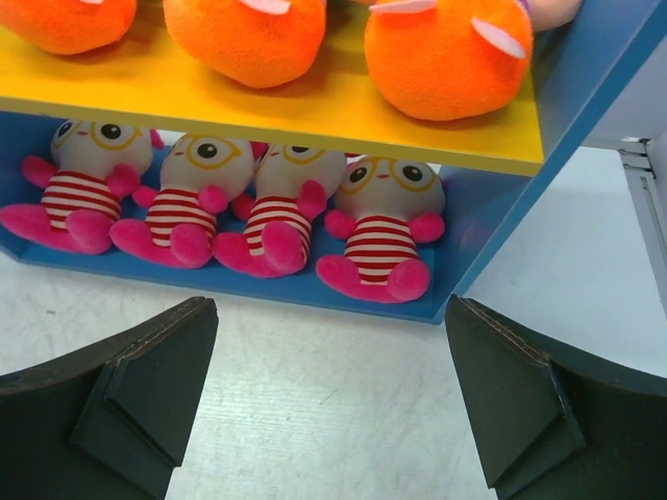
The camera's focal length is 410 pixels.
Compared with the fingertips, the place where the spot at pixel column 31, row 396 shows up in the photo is lower.
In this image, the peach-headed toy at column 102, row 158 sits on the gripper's left.
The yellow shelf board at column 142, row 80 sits 194 mm from the gripper's fingertips.
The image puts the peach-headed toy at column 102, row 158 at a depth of 462 mm.
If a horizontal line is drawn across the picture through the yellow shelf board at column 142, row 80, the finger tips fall below it.
